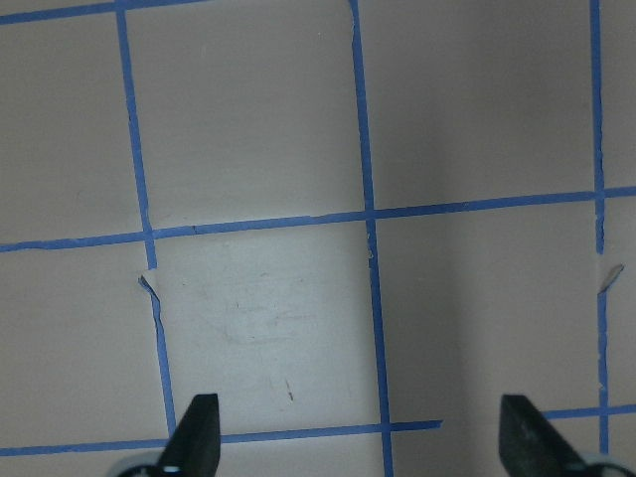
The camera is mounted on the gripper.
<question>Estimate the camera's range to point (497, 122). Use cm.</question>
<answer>47.7 cm.</answer>
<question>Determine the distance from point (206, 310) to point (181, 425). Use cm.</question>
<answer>39.4 cm.</answer>
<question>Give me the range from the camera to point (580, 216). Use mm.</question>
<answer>486 mm.</answer>
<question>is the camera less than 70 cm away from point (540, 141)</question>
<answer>Yep.</answer>
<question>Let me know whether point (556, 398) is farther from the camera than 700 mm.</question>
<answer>Nope.</answer>
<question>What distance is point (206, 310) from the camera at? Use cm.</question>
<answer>50.7 cm.</answer>
